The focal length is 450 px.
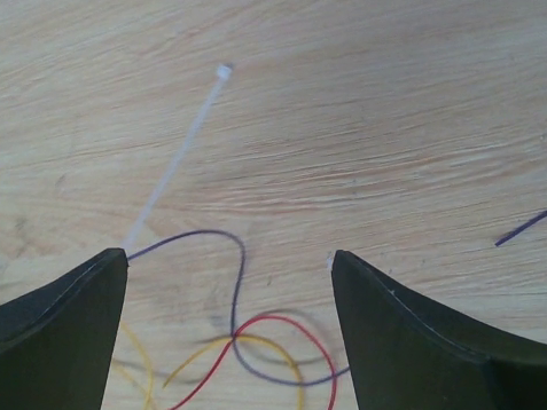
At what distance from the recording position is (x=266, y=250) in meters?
0.261

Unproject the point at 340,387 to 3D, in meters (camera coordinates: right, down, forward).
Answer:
(0.035, 0.097, 0.240)

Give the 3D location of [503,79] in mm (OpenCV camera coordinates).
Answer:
(119, -65, 240)

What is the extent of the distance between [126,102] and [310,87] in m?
0.125

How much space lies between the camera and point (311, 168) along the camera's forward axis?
0.853 ft

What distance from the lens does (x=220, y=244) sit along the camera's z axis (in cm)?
26.8

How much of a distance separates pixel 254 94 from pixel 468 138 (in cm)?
12.3

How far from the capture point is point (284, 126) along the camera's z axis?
268 mm

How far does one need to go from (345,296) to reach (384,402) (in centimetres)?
4.1

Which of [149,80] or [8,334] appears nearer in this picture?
[8,334]

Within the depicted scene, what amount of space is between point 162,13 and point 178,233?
15.1 centimetres

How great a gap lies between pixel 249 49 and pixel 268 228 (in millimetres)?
112

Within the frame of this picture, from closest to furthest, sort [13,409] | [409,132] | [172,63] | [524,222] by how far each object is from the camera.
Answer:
1. [13,409]
2. [524,222]
3. [409,132]
4. [172,63]

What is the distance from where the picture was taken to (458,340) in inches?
3.03

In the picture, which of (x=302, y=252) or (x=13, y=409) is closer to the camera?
(x=13, y=409)

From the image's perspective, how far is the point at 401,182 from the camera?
24.6 cm

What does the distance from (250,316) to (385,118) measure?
0.442ft

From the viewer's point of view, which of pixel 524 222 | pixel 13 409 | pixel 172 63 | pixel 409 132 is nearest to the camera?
pixel 13 409

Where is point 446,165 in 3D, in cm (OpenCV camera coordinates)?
(9.0, -2.1, 24.2)

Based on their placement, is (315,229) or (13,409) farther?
(315,229)

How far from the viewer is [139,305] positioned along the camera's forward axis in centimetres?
27.7

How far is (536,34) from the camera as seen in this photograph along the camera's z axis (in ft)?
0.783

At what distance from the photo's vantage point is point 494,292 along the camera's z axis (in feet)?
0.748
